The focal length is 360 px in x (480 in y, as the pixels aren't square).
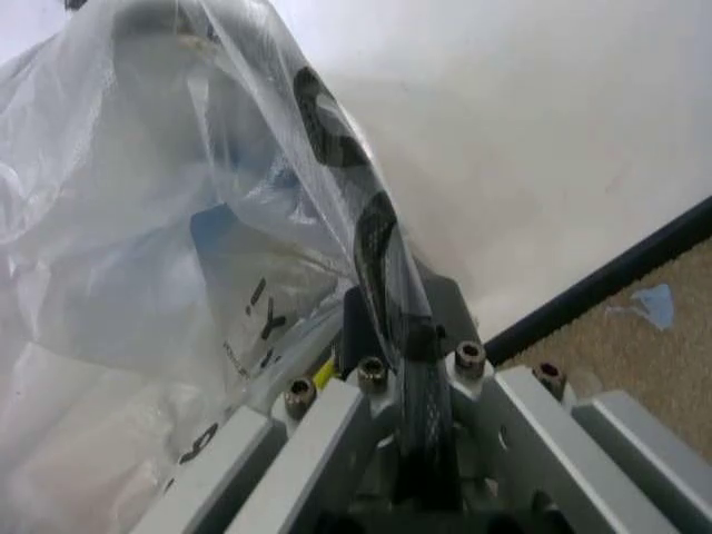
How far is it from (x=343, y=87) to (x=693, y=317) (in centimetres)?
47.1

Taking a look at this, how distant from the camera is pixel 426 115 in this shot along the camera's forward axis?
0.37 metres

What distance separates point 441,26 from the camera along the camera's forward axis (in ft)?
1.08

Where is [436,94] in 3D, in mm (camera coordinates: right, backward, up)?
(84, -359, 128)

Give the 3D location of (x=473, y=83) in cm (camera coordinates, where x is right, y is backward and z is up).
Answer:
(12.0, -35.5, 13.4)

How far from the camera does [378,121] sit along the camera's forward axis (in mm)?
371

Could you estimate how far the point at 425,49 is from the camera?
1.112 ft

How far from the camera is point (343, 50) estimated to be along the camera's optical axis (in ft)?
1.10

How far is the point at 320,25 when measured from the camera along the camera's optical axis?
12.76 inches

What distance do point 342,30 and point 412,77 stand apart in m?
0.07

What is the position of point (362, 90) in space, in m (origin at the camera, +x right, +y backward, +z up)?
(0.010, -0.354, 0.129)

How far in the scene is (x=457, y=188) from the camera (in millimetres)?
408

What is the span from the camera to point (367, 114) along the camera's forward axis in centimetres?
36.6

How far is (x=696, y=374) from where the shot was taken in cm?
41.9
